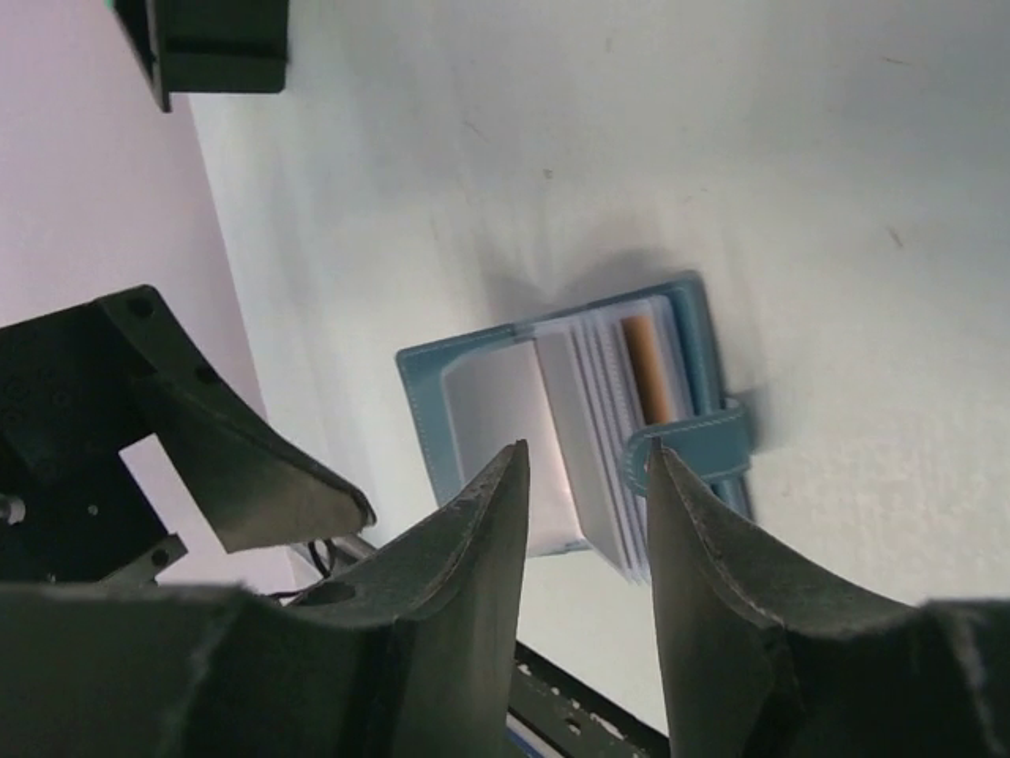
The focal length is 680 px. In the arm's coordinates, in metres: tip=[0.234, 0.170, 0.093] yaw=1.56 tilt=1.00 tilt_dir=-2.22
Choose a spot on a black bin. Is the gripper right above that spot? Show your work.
Black bin: pixel (209, 43)
Going straight down, the gripper lands at: (809, 373)
Gap right in the image ≈ -0.403 m
Gap up in the image ≈ 0.113 m
Image right, in the arm's axes = (cos(yaw), sin(yaw)) = (cos(1.56), sin(1.56)) = (0.011, 1.000)
Image up, in the arm's axes = (-sin(yaw), cos(yaw)) = (-1.000, 0.011)
Move = gap right × image right + gap up × image up = -0.403 × (0.011, 1.000) + 0.113 × (-1.000, 0.011) = (-0.117, -0.402) m
Target = tip + move = (0.234, 0.170) + (-0.117, -0.402) = (0.117, -0.232) m
Length of the move = √((-0.117)² + (-0.402)²) = 0.419 m
Lined up (within 0.02 m)? 0.419 ≥ 0.02, so no
